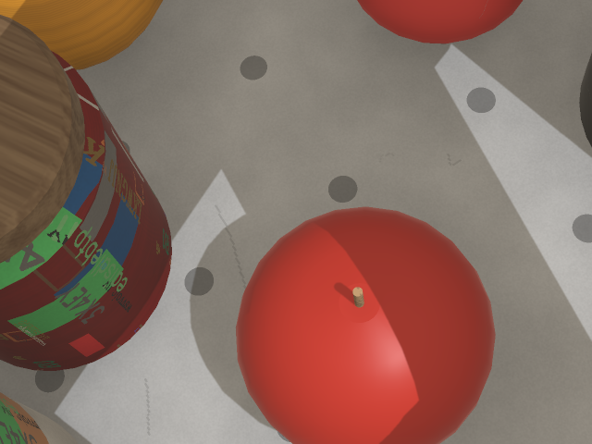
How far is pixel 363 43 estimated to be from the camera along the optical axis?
0.368m

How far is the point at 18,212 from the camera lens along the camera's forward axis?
23.8 centimetres

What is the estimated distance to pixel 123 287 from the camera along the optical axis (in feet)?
0.990

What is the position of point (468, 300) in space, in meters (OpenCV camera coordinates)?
(0.047, 0.021, 0.272)

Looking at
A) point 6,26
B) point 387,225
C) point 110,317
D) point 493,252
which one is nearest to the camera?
point 6,26

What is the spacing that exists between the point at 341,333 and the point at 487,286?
0.088m

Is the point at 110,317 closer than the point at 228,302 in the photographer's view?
Yes

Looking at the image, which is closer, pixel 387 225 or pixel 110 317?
pixel 387 225

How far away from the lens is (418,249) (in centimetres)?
27.2

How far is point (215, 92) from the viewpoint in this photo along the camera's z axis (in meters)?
0.367

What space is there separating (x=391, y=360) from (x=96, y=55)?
155mm

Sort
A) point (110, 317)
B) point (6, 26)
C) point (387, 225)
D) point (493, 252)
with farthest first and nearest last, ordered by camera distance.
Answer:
point (493, 252) → point (110, 317) → point (387, 225) → point (6, 26)

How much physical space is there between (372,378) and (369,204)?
0.098 m

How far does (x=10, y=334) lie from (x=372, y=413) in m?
0.105

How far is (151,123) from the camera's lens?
0.365 m

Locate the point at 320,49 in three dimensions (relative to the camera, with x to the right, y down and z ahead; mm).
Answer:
(9, -63, 369)

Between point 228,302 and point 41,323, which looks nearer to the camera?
point 41,323

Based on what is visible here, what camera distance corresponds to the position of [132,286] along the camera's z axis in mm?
308

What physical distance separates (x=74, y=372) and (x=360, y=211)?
11.7 centimetres

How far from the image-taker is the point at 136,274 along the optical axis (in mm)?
306

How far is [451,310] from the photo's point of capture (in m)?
0.266

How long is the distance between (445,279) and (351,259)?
0.085 feet

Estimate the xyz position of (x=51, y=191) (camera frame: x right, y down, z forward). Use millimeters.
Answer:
(-59, -7, 243)
